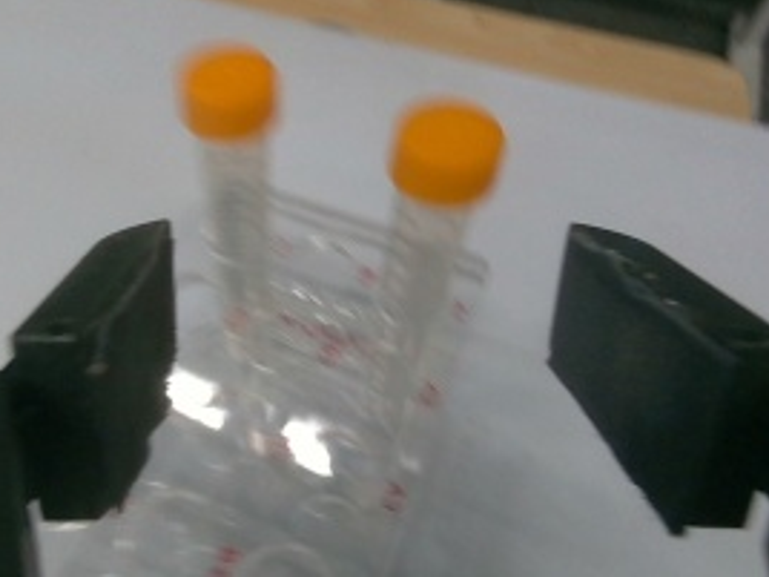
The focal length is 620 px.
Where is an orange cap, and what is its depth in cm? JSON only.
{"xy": [449, 136], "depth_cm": 11.5}
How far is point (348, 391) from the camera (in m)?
0.21
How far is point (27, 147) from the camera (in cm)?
29.5
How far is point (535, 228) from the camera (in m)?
0.26
